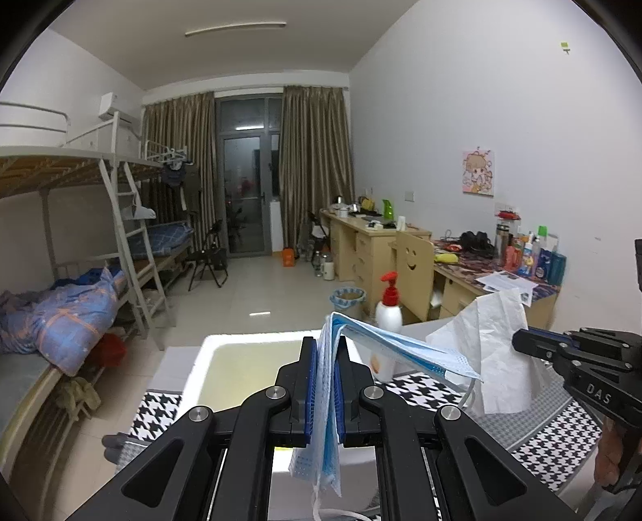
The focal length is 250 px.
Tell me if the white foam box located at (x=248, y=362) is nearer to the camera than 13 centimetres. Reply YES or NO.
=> NO.
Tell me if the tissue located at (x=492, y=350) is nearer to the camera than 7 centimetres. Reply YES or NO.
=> NO.
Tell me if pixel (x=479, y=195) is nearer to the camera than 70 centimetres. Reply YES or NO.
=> NO.
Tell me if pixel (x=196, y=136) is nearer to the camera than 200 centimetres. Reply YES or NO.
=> NO.
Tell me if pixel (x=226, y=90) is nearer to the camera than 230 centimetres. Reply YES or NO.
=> NO.
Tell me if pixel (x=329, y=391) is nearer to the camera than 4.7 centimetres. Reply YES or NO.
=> NO.
